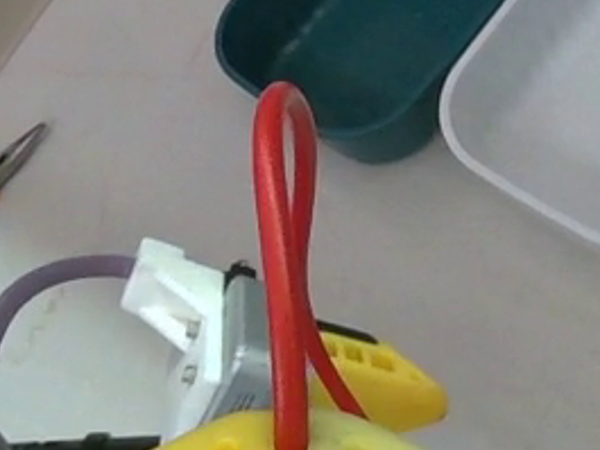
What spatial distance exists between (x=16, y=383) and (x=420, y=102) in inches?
13.17

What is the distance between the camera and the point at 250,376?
0.835 feet

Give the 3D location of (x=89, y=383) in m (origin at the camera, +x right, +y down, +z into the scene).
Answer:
(-0.138, 0.103, 0.591)

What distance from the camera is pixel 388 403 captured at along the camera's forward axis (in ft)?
1.173

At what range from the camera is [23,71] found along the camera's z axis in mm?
739

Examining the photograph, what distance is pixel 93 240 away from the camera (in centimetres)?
63.7

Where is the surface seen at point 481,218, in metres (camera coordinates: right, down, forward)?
(0.106, -0.005, 0.526)

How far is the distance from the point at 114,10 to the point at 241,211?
242mm

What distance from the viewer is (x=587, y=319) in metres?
0.480

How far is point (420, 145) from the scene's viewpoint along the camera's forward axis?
0.550 m

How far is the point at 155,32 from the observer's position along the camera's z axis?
69.4cm

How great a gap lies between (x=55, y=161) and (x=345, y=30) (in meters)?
0.246

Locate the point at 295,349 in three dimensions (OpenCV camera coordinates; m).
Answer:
(0.000, 0.012, 0.087)

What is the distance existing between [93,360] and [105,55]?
9.95 inches

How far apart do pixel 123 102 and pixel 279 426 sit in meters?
0.618

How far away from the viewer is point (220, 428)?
87 mm

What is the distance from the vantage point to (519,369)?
1.590 feet

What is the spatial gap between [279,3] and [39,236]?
247mm
